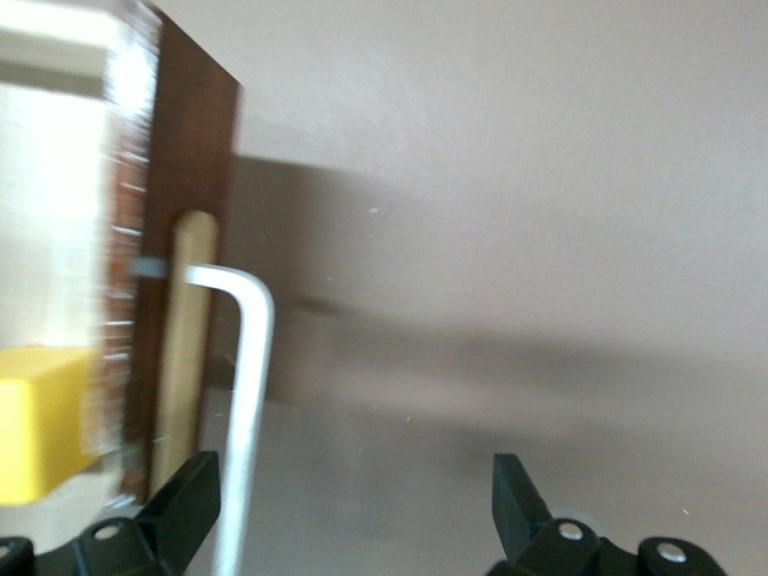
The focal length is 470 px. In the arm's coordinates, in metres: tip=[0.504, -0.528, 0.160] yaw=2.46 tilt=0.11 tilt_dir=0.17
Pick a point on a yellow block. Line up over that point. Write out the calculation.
Yellow block: pixel (46, 383)
Going straight down, the gripper lands at: (390, 338)
Error right in the picture ≈ -0.126 m
Error up in the picture ≈ 0.025 m (measured in the arm's xy plane; from this camera angle, the point appears below the landing spot)
Picture right, in the arm's axes = (cos(yaw), sin(yaw)) = (cos(2.46), sin(2.46)) = (-0.777, 0.630)
Picture up, in the arm's axes = (-sin(yaw), cos(yaw)) = (-0.630, -0.777)
Move = error right × picture right + error up × picture up = -0.126 × (-0.777, 0.630) + 0.025 × (-0.630, -0.777) = (0.082, -0.099) m
Goal = tip + move = (0.504, -0.528) + (0.082, -0.099) = (0.586, -0.627) m
Length of the move = √(0.082² + (-0.099)²) = 0.129 m
Lined up before moving (within 0.02 m)? 0.129 ≥ 0.02, so no
